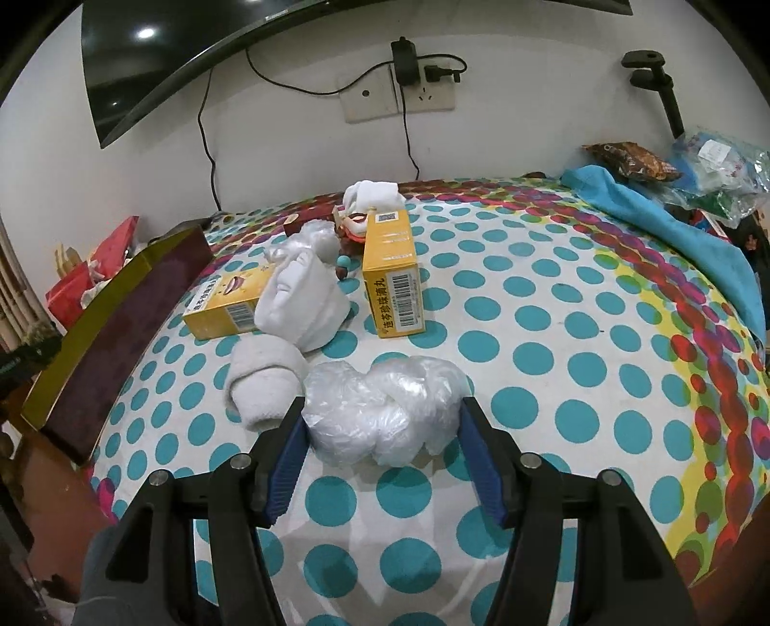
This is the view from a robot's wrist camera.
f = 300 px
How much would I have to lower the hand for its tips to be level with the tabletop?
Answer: 1.6 centimeters
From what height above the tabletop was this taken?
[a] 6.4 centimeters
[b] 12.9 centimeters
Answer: [b] 12.9 centimeters
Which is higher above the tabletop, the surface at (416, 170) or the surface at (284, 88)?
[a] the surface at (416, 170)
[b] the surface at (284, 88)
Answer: [b] the surface at (284, 88)
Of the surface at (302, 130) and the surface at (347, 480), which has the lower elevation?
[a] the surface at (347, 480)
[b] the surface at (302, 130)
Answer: [a] the surface at (347, 480)
